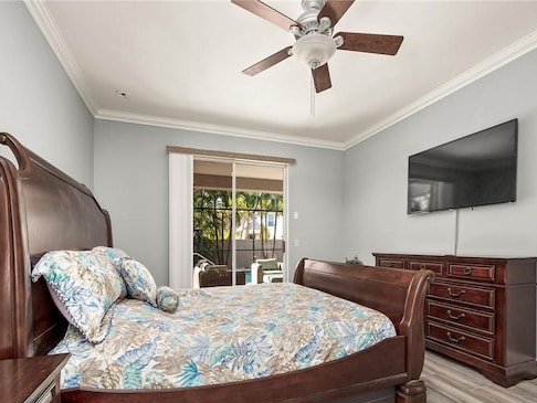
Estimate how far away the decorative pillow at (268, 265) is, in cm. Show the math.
Edges: (258, 263), (278, 261)
Real span ≈ 35.3 cm
Apparent span = sqrt((278 - 258)^2 + (263 - 261)^2) = 20 px
Focal length ≈ 290 px
Distance = focal length * real span / apparent span = 290 * 35.3 / 20 = 511.9 cm
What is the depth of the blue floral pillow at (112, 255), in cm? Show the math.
Edges: (92, 248), (132, 258)
Real span ≈ 28.2 cm
Apparent span = sqrt((132 - 92)^2 + (258 - 248)^2) = 41 px
Distance = focal length * real span / apparent span = 290 * 28.2 / 41 = 199.5 cm
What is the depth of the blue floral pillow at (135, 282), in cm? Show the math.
Edges: (121, 259), (156, 307)
Real span ≈ 36.2 cm
Apparent span = sqrt((156 - 121)^2 + (307 - 259)^2) = 59 px
Distance = focal length * real span / apparent span = 290 * 36.2 / 59 = 177.9 cm
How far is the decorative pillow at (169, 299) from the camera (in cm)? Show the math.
Edges: (167, 286), (167, 312)
Real span ≈ 16.1 cm
Apparent span = 312 - 286 = 26 px
Distance = focal length * real span / apparent span = 290 * 16.1 / 26 = 179.6 cm
